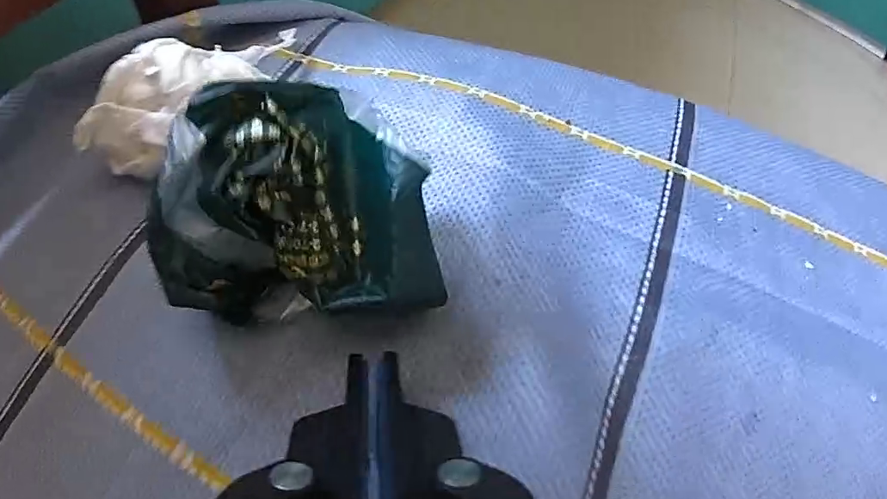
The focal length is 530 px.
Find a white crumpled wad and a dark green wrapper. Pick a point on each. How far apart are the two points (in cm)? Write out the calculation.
White crumpled wad: pixel (142, 101), depth ≈ 17.0 cm
Dark green wrapper: pixel (297, 204), depth ≈ 12.4 cm
Offset in the image plane ≈ 7.6 cm
Depth offset = 17.0 - 12.4 = 4.6 cm
Straight-line distance = sqrt(offset in the image plane^2 + depth offset^2) = sqrt(7.6^2 + 4.6^2) = 8.9 cm
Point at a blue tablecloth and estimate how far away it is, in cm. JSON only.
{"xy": [727, 298], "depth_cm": 13.7}
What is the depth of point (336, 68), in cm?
21.9
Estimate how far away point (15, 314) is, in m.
0.161
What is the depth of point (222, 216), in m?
0.126
